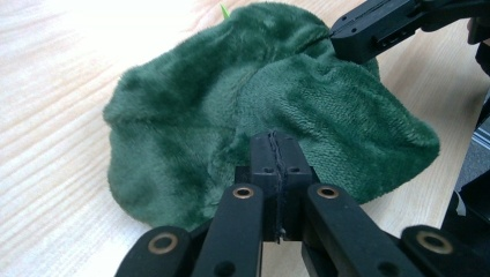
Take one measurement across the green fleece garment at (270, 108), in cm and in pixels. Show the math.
Real span ≈ 13.2 cm
Opposite edges: (110, 133), (387, 91)
Span in the image = √((387 - 110)² + (133 - 91)²) = 280 px
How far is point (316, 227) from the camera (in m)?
0.064
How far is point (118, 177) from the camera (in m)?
0.126
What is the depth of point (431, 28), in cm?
12.8
